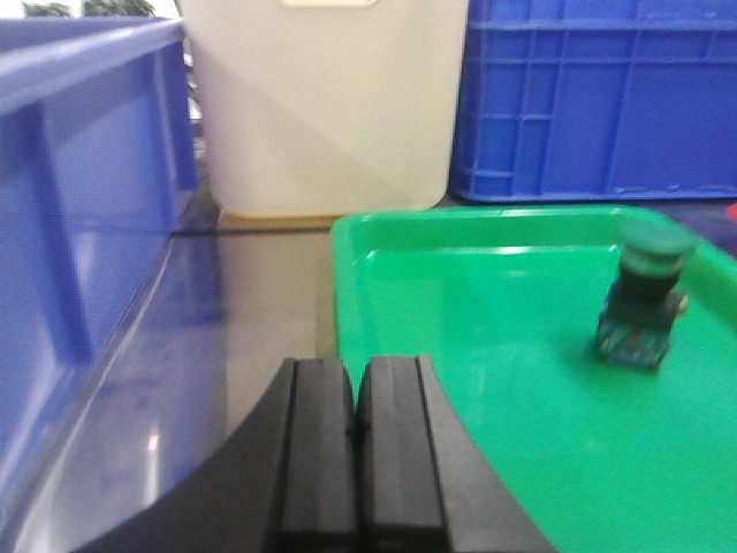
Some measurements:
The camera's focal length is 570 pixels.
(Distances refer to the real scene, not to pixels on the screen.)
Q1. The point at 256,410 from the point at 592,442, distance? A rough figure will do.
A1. 8 inches

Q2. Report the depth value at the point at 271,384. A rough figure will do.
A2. 4 inches

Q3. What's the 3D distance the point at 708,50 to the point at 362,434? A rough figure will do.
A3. 22 inches

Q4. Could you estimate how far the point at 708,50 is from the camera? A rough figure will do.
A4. 19 inches

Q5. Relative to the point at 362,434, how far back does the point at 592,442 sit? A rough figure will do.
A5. 7 inches

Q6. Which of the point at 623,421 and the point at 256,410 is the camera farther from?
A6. the point at 623,421

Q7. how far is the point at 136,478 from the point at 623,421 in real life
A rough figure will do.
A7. 9 inches

